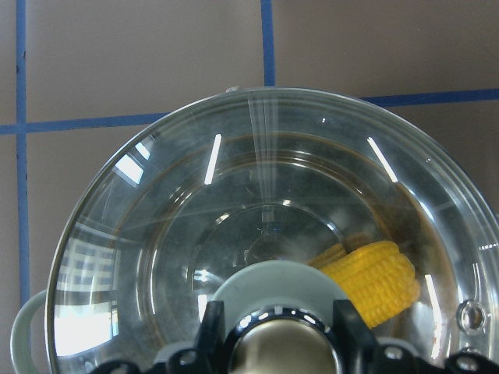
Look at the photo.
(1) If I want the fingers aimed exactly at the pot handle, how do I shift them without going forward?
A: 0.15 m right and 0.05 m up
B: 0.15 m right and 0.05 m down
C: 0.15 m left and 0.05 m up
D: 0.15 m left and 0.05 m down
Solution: D
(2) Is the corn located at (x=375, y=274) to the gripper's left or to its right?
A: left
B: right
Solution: B
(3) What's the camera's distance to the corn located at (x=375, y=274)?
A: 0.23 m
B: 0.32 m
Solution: A
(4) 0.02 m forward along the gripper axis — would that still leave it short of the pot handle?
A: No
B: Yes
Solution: B
